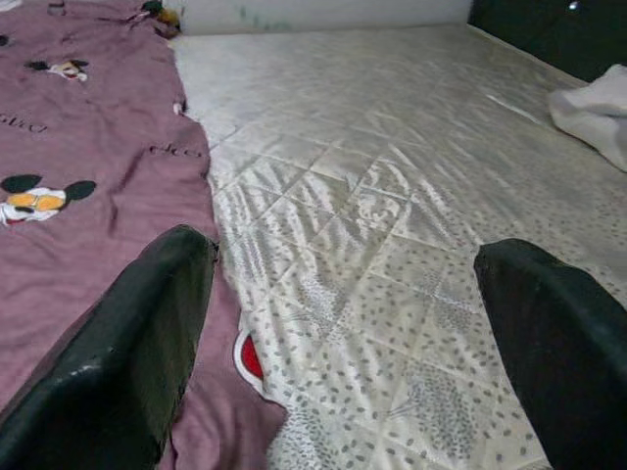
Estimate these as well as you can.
closest to lens, point 243,90 or the small red tag at pixel 252,357 ... the small red tag at pixel 252,357
est. distance point 437,202 to the small red tag at pixel 252,357 ... 42.2cm
point 342,166 depth value ... 75.1cm
Euclidean distance point 243,90 to point 342,166 ... 38.3cm
point 321,422 vs point 539,229 farther ... point 539,229
depth difference (point 84,69 farther than point 437,202) ... 24.5cm
point 193,262 depth (from camera) ... 8.3cm
